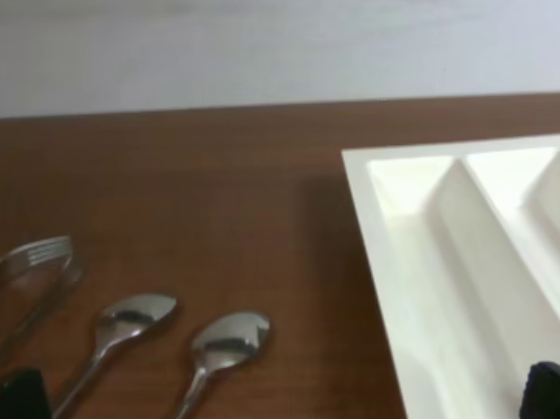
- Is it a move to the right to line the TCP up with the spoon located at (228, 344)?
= no
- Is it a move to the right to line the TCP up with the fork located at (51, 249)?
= no
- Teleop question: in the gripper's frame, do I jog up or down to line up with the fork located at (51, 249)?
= down
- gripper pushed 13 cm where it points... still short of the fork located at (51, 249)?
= yes
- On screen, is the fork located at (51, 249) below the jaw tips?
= no
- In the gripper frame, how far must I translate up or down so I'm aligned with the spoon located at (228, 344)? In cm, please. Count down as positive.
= 14.3
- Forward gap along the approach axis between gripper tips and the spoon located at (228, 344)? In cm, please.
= 18.1
